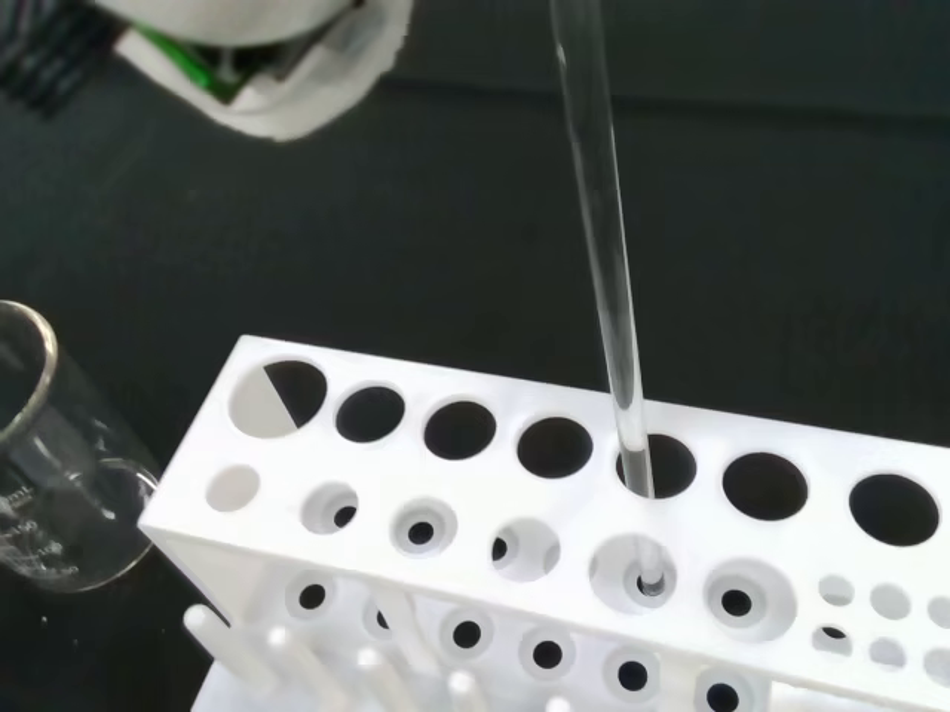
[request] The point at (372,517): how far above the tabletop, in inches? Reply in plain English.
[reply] It's 3.4 in up.
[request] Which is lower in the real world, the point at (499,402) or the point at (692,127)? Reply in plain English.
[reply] The point at (692,127) is lower.
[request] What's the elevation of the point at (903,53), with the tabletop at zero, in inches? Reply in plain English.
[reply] Its height is 0.0 in.
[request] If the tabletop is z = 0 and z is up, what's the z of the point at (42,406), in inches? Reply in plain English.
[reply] Its height is 3.7 in.
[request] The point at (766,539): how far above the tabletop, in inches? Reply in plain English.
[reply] It's 3.5 in up.
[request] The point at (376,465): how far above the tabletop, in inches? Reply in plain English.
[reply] Its height is 3.4 in.
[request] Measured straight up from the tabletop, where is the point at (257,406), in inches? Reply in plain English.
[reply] It's 2.7 in up.
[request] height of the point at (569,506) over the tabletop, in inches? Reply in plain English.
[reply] It's 3.4 in up.
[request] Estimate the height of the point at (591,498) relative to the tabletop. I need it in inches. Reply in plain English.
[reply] Its height is 3.5 in.
